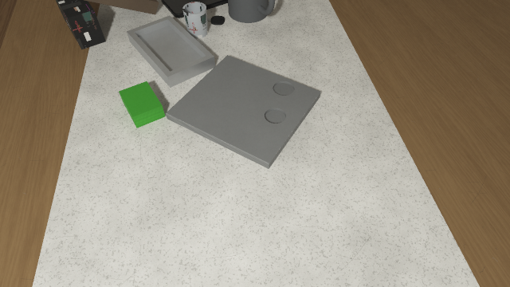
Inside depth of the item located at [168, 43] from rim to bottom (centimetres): 1.1
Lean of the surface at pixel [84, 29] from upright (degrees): 0
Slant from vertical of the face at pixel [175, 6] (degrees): 89
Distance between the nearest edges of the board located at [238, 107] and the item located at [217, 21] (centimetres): 9.6
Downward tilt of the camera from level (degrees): 51
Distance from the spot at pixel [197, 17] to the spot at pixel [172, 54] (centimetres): 6.9
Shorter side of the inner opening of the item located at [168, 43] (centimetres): 5.8
